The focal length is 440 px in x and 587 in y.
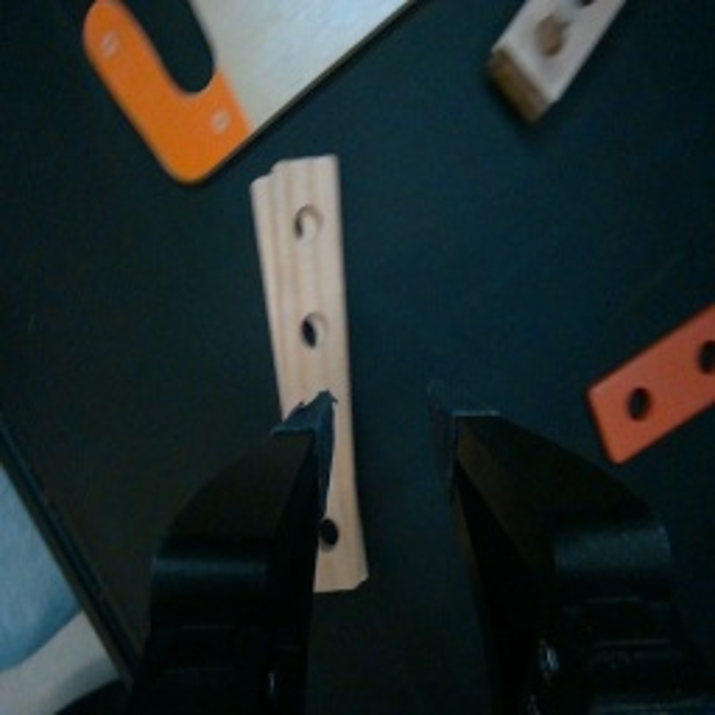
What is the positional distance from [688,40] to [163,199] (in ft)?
0.820

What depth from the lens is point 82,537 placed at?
208 millimetres

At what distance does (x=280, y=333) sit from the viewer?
19.7 centimetres

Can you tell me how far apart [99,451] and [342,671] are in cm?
14.0

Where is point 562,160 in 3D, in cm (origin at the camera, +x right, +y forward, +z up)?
(9.4, 20.3, 6.8)

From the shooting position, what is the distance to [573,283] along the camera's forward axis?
0.203m

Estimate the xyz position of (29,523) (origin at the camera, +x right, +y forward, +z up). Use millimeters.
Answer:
(-158, 208, -60)

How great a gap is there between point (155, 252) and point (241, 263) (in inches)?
1.63

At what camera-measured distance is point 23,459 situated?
8.17 inches

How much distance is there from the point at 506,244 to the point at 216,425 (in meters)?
0.150

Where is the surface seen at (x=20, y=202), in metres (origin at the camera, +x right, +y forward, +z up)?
(-0.161, 0.206, 0.054)

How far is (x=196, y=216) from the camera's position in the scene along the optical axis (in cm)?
20.5

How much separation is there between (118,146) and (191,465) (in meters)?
0.118

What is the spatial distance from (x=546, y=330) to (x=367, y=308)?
83 millimetres

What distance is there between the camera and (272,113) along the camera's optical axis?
201mm

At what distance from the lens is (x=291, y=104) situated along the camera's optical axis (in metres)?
0.203

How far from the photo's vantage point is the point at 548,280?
203 millimetres

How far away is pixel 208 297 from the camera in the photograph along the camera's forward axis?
0.205 meters
